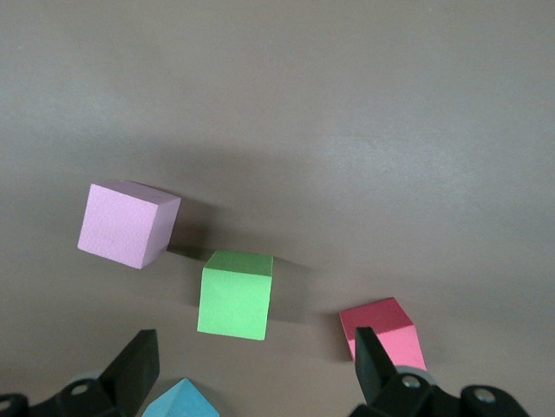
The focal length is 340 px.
<question>What's the range from the camera to the point at [133, 369] (centimeters)?</question>
<answer>12.3</answer>
<question>How far apart are the point at [524, 217] and the point at [133, 369] in real space, point to point (centimeters)?</question>
<answer>36.0</answer>
<question>How far is the point at [292, 215] from where the picture was taken (centimeters)?</question>
<answer>33.8</answer>
<question>How far off is the point at [123, 16] from the point at [42, 74] (centimeters)?</question>
<answer>10.2</answer>
<question>What depth does the camera see the point at [123, 16] at (centimeters)?</question>
<answer>32.0</answer>
